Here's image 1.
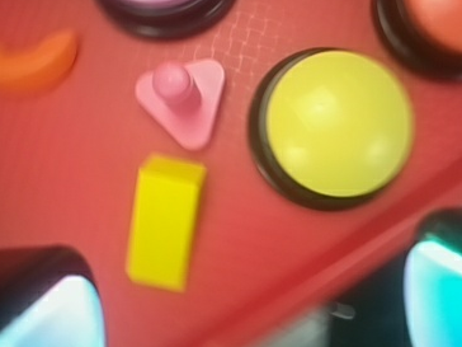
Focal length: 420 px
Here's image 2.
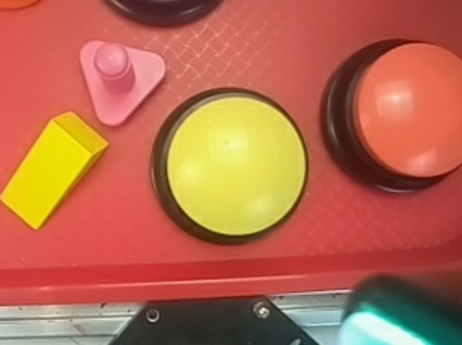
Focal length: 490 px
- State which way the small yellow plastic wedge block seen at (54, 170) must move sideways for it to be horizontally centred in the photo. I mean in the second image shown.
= right
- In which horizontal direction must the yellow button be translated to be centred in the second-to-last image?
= left
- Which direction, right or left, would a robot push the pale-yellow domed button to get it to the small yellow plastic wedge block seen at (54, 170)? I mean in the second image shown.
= left
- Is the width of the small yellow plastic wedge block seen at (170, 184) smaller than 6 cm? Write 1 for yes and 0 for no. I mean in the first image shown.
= 1
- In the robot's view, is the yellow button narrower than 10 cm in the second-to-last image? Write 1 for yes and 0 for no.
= 1
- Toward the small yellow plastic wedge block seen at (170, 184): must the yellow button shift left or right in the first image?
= left
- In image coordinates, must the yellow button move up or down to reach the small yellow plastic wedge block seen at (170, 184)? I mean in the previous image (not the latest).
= down
